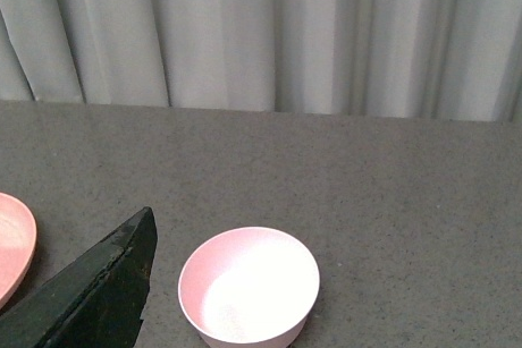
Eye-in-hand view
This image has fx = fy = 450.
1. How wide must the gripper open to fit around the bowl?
around 4.7 in
